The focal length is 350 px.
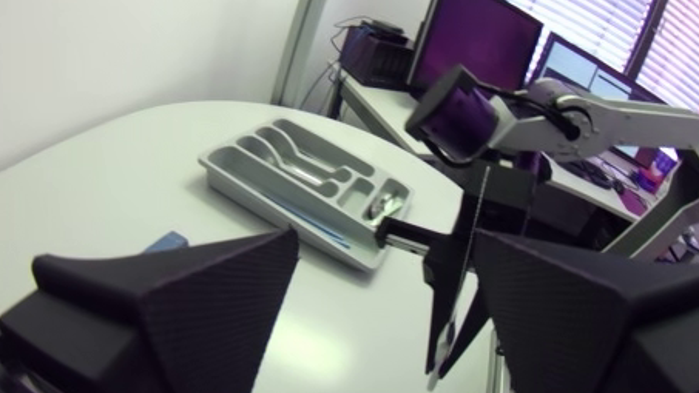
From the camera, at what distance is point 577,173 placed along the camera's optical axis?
52.31 inches

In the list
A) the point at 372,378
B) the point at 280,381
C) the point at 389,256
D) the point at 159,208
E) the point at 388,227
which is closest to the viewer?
the point at 388,227

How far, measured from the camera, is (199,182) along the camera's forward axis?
61.4 cm

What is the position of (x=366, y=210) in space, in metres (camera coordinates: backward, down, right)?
(-0.651, 0.026, 0.031)

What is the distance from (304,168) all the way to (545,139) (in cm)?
54.9

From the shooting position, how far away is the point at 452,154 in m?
0.267

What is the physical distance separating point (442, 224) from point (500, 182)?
55.6 cm

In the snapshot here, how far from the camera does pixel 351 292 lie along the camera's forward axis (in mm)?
521

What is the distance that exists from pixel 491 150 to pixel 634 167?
2.288 meters

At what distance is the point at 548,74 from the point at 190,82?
1526 millimetres

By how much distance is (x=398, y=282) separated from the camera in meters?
0.564

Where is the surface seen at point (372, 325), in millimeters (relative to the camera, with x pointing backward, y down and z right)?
(-480, 188, 30)

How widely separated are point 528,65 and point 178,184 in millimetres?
1517

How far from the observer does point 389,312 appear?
50.9 cm

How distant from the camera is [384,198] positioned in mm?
746

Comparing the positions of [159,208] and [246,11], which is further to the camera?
[246,11]

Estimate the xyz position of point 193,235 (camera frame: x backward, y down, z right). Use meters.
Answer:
(-0.510, 0.066, -0.244)

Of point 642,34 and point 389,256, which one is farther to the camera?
point 642,34

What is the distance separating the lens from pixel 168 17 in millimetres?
687

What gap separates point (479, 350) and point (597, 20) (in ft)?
7.706

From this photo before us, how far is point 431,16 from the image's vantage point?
3.523 feet

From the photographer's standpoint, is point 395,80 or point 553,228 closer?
point 395,80

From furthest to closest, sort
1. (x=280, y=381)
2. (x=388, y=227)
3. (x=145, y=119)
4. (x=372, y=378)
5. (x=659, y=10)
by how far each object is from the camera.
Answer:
1. (x=659, y=10)
2. (x=145, y=119)
3. (x=372, y=378)
4. (x=280, y=381)
5. (x=388, y=227)
